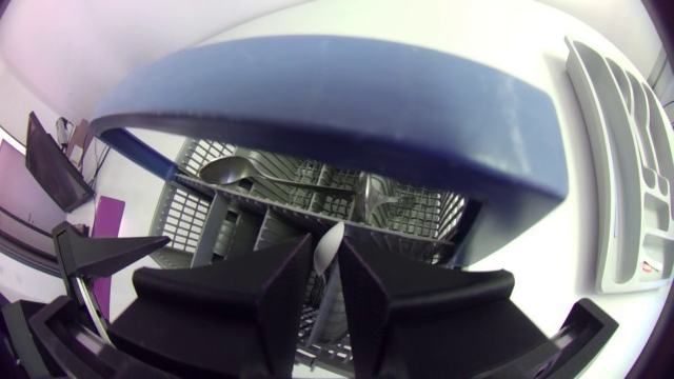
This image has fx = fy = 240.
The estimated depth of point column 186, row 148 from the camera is 19 centimetres.
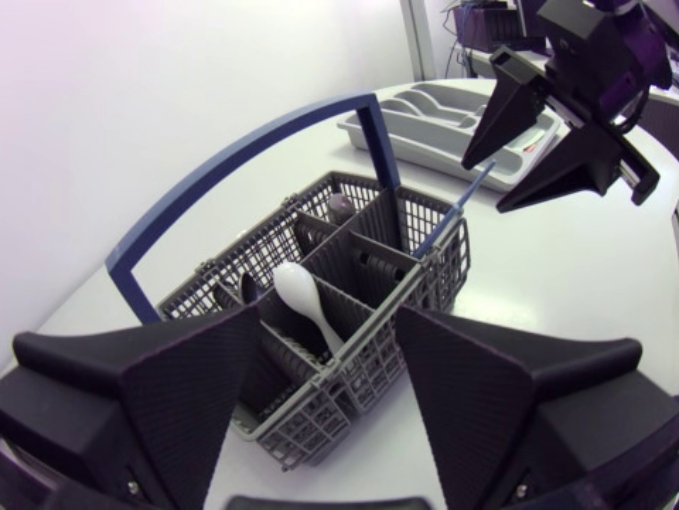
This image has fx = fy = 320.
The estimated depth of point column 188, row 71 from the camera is 56 centimetres.
